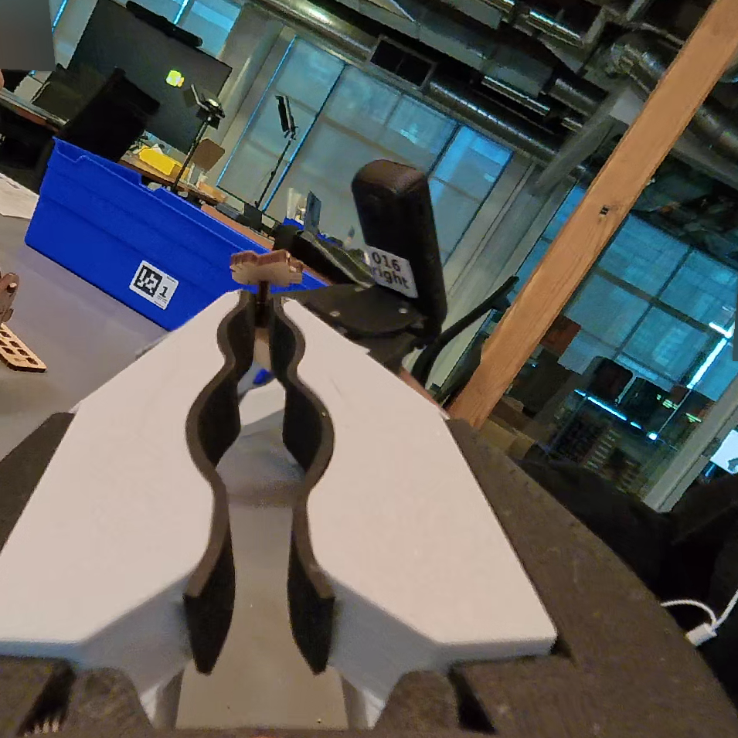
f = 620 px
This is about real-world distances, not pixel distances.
Straight-line distance, pixel column 486, row 623 to pixel column 157, row 701: 3.8 centimetres.
In this image, the depth of pixel column 32, row 734 is roughly 5.0 centimetres.
The real-world distance between pixel column 467, row 556 and pixel column 677, row 654 is approximately 2.2 centimetres.
The camera is separated from pixel column 157, row 701 by 7.0 centimetres.
Pixel column 32, row 734 lies at a distance from pixel column 553, row 277 of about 303.4 centimetres.
Pixel column 553, row 277 sits deeper in the scene than pixel column 486, row 623, by 287.2 centimetres.
Seen from the camera, pixel column 677, row 654 lies at a depth of 7.0 centimetres.
